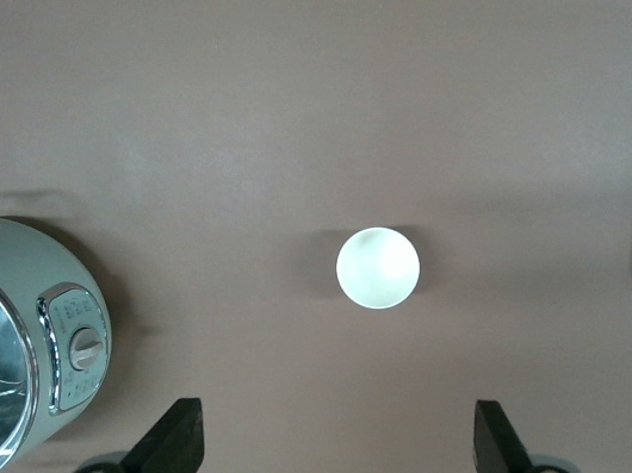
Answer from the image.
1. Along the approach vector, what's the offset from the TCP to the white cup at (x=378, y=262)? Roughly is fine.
I'd say 28 cm.
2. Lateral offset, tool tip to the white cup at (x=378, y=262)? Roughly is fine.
Looks like 2 cm to the right.
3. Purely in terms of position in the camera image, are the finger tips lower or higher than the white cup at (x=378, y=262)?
The finger tips are lower in the camera image.
